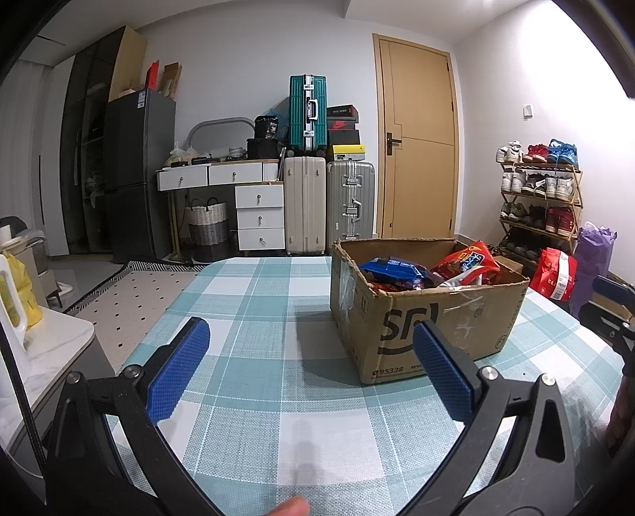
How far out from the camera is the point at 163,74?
5.264ft

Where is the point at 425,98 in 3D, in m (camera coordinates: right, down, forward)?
(1.196, -1.567, 1.974)

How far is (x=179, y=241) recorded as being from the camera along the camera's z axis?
1.851m

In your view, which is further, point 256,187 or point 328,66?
point 328,66

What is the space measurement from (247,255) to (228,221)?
32.0 cm

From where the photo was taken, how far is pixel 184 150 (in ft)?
6.130

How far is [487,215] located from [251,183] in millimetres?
2153

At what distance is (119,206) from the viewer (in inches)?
61.20

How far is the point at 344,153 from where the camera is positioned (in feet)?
5.716

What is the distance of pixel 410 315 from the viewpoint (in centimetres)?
18.2

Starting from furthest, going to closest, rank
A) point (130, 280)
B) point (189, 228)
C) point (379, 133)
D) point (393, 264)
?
point (379, 133), point (189, 228), point (130, 280), point (393, 264)

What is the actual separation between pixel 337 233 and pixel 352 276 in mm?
1563

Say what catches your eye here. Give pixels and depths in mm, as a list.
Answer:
- tablecloth [278,397]: 196 mm

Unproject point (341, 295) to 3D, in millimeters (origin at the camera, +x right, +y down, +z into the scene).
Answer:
(36, 52, 276)

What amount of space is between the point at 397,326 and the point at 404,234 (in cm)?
238.5

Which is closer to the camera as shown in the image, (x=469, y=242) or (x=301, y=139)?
(x=301, y=139)

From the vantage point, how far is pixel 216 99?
181.1cm

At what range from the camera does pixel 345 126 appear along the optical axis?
1727 millimetres
